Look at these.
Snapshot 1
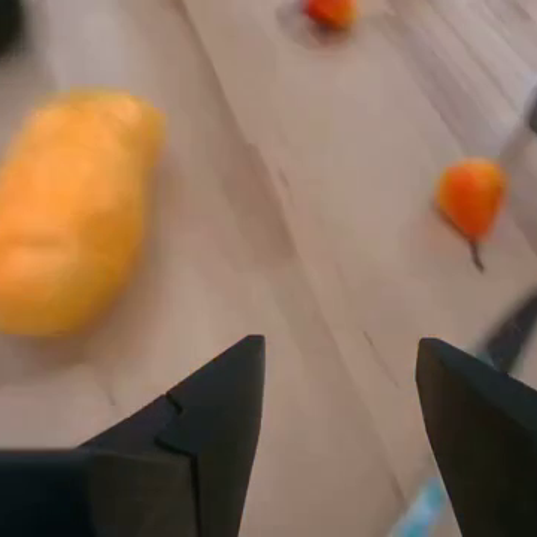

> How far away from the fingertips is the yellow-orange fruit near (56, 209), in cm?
11.2 cm
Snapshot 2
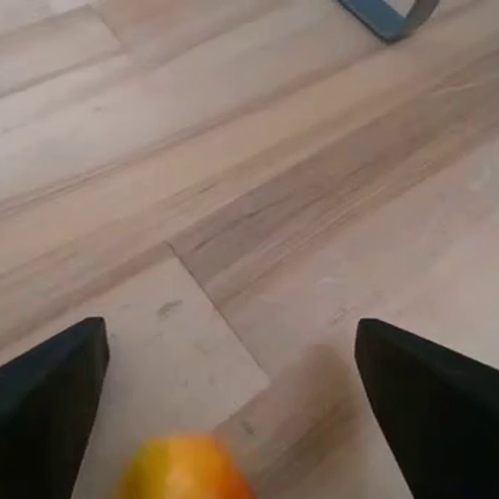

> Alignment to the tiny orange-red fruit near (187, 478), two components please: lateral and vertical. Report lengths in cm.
left: 1.1 cm and down: 2.0 cm
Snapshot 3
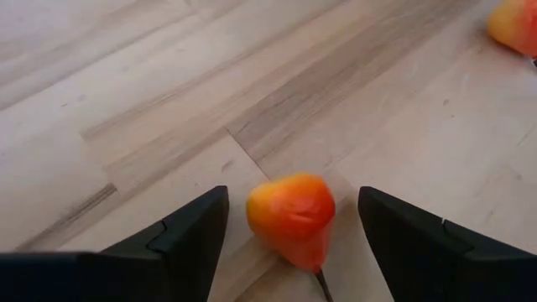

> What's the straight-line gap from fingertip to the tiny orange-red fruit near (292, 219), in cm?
2.2 cm
